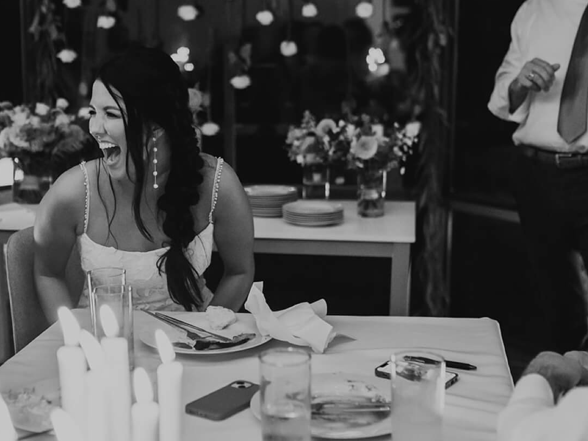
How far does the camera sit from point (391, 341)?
198 cm

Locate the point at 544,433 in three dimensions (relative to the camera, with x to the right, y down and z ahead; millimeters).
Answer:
(315, 269, 1200)

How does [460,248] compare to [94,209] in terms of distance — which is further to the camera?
[460,248]

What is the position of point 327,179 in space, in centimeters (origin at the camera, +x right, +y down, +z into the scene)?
(14, -18, 391)

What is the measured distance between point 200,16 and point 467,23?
4.45 ft

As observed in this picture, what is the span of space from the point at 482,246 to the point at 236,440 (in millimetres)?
3431

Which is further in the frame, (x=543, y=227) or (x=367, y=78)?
(x=367, y=78)

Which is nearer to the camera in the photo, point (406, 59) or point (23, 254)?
point (23, 254)

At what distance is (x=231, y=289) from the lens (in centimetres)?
270

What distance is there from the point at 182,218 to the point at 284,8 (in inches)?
89.7

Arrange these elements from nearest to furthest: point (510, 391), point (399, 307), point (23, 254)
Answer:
point (510, 391) < point (23, 254) < point (399, 307)

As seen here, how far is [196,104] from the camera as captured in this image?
4.04 meters

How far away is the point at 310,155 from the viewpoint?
3.85 m

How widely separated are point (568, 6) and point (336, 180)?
4.93 feet

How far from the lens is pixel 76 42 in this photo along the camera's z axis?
4.79m

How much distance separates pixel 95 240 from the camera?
2659mm

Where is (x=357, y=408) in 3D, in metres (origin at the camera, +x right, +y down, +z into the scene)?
(0.10, 0.31, 1.51)

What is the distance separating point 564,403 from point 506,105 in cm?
266

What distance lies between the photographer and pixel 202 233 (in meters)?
2.76

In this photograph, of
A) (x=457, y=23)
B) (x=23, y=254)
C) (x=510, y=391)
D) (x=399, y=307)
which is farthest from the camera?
(x=457, y=23)

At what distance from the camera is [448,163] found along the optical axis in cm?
461

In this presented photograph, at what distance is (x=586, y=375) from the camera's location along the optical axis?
1.61 metres

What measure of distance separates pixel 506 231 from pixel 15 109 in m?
2.44
